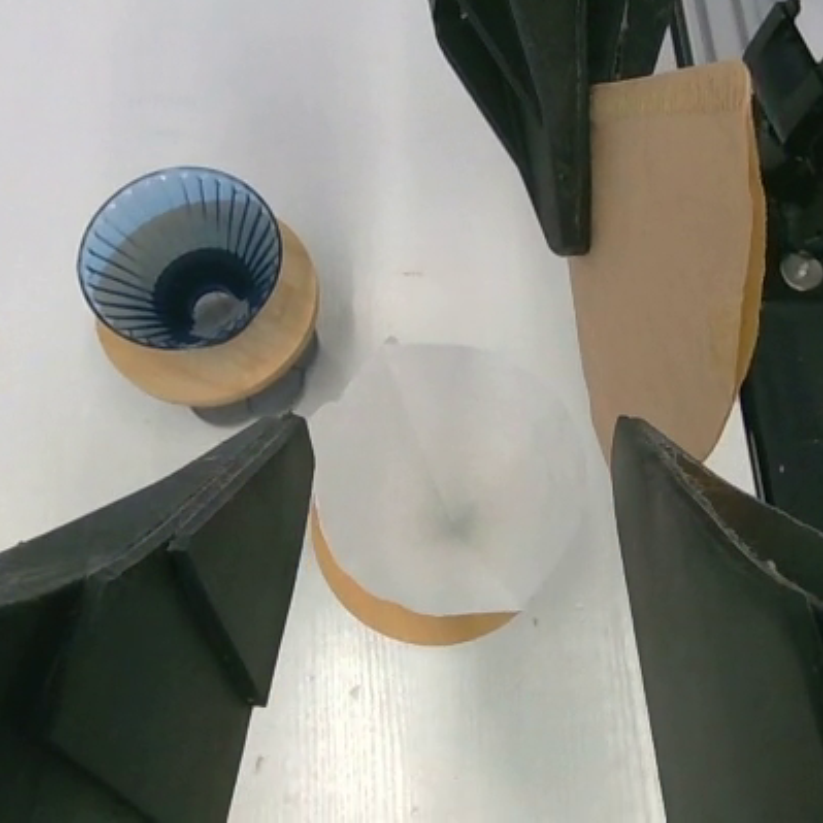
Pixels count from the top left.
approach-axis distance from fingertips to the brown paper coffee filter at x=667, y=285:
0.03 meters
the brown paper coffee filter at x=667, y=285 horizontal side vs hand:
right
